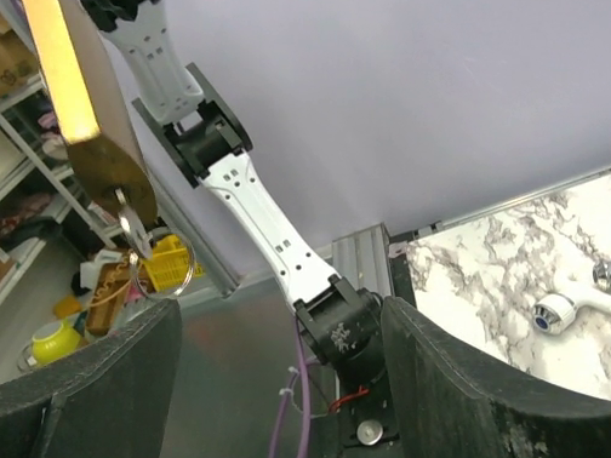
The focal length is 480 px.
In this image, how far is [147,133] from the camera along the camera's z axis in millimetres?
721

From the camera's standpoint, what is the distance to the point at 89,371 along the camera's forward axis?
0.289 ft

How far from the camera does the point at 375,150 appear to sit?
73.7 cm

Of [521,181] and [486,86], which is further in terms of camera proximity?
[521,181]

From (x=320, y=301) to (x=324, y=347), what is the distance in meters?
0.049

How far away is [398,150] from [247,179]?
0.286 metres

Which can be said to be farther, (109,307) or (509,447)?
(109,307)

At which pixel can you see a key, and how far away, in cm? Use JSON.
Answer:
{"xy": [130, 217], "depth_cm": 13.8}

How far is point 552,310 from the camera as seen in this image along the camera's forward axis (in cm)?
50.1

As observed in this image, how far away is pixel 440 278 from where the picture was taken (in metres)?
0.664

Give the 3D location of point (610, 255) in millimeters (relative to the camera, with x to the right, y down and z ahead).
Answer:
(364, 31, 566)

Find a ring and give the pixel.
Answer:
[160,278]

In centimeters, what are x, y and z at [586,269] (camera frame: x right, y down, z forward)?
(33.5, 4.9, 56.5)

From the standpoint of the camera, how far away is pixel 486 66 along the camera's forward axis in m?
0.653

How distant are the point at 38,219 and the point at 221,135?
2.272 m

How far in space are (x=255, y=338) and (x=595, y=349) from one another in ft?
1.507

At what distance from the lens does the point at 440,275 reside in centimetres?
66.8

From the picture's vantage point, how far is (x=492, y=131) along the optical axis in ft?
2.322

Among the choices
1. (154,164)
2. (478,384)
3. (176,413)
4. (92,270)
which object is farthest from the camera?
(92,270)
